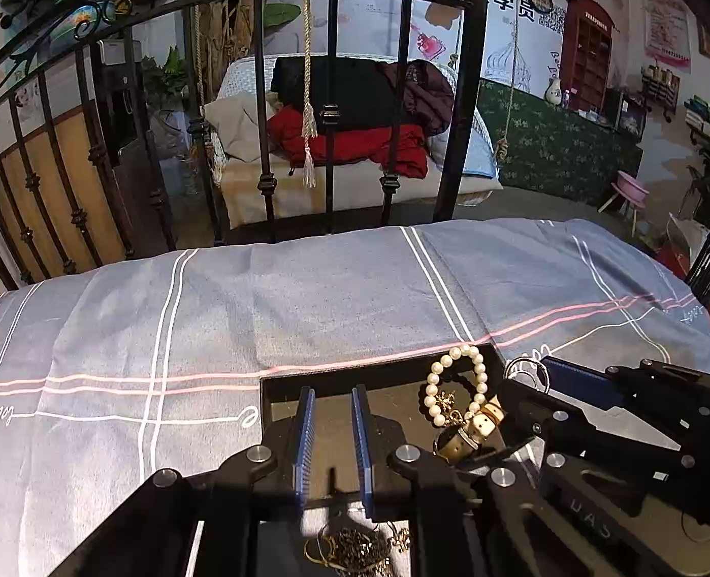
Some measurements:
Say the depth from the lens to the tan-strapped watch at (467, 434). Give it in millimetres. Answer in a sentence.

The distance from the camera to the tan-strapped watch at (467, 434) is 182 mm.

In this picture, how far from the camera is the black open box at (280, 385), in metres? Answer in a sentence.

In camera coordinates, the black open box at (280, 385) has a depth of 0.224 m.

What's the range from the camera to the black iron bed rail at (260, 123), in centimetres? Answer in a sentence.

From the viewpoint of this photo, the black iron bed rail at (260, 123) is 44.7 cm away.

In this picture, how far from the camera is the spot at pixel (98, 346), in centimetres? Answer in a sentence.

From where the picture was taken, the spot at pixel (98, 346) is about 24.7 cm away.

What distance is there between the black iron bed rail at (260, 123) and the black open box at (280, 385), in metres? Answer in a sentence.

distance from the black iron bed rail at (260, 123) to the black open box at (280, 385) is roughly 0.426 m

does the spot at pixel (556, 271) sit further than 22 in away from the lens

No

